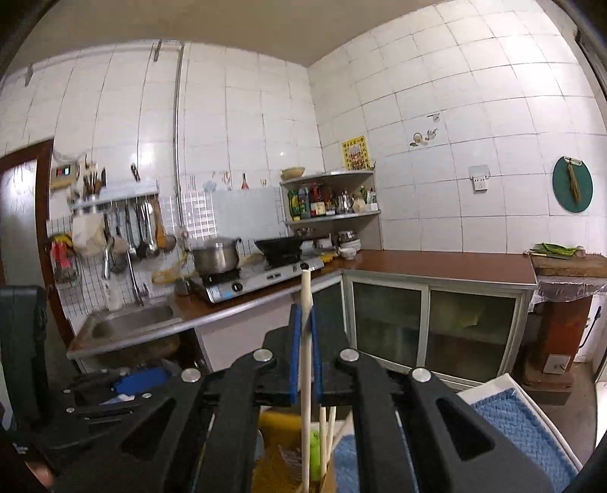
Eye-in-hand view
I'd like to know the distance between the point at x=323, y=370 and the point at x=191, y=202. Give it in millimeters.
about 1524mm
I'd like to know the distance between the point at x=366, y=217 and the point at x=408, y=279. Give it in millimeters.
about 887mm
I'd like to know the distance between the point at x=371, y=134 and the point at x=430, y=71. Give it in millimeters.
about 749mm
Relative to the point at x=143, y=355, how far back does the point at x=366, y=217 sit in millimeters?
about 1127mm
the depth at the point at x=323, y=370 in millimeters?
about 72mm
